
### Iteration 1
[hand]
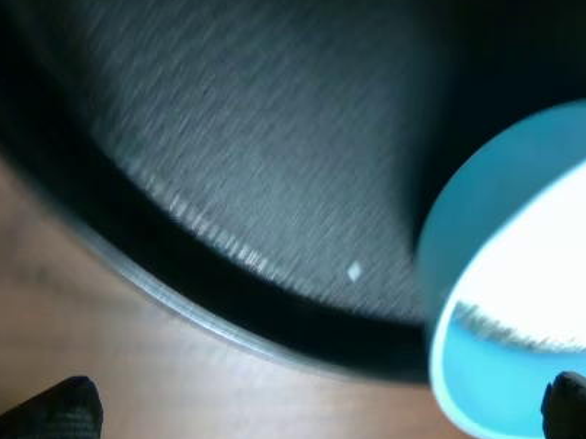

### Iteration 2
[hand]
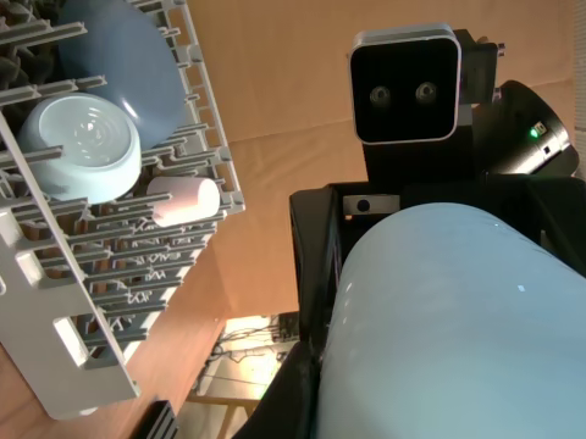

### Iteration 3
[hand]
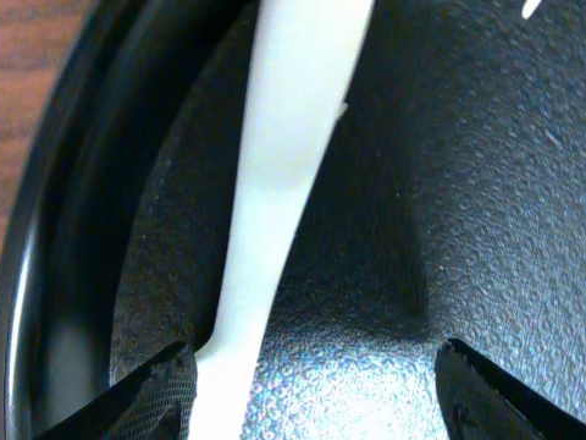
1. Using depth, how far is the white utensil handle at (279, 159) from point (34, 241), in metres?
Approx. 0.055 metres.
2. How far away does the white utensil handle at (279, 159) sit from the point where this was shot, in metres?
Approx. 0.092 metres.
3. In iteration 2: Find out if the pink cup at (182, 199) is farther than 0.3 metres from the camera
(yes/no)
Yes.
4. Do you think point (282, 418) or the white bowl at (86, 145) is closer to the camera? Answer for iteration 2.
Point (282, 418).
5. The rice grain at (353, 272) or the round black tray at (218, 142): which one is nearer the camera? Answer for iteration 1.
The round black tray.
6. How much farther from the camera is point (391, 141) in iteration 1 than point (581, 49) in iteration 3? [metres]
0.056 metres.
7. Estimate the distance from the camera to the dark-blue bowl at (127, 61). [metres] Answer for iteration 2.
Approx. 0.486 metres.
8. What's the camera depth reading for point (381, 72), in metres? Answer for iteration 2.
Approx. 0.149 metres.
